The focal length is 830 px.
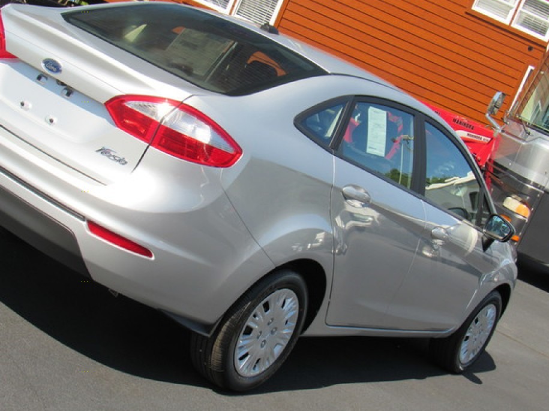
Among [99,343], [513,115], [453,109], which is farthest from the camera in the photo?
[453,109]

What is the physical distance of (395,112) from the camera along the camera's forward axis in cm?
479

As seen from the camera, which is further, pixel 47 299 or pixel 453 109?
pixel 453 109

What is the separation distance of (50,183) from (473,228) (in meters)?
2.97

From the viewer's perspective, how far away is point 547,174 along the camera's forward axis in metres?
9.88

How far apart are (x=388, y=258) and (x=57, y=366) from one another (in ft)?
6.13

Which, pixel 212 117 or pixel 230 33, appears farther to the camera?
pixel 230 33

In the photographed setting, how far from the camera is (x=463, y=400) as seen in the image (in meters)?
5.65

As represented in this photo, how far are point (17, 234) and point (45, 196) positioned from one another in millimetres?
303

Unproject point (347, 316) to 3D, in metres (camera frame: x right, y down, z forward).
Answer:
(0.41, 0.62, 4.62)

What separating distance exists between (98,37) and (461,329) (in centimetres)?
334

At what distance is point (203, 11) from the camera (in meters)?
4.85

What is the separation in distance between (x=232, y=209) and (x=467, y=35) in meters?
15.6

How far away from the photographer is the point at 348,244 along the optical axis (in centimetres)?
429

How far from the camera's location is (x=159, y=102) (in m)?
3.54

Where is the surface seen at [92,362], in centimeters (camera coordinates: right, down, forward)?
(-89, 77, 406)

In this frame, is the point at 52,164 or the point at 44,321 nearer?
the point at 52,164

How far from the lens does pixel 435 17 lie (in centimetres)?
1799

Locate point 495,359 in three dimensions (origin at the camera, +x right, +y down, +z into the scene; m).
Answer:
(1.85, 1.30, 6.99)

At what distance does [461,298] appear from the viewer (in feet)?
18.3

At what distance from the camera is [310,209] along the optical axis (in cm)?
404

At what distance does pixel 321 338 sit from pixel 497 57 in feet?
45.7

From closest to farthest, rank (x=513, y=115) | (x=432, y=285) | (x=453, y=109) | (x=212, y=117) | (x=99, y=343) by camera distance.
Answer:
1. (x=212, y=117)
2. (x=99, y=343)
3. (x=432, y=285)
4. (x=513, y=115)
5. (x=453, y=109)
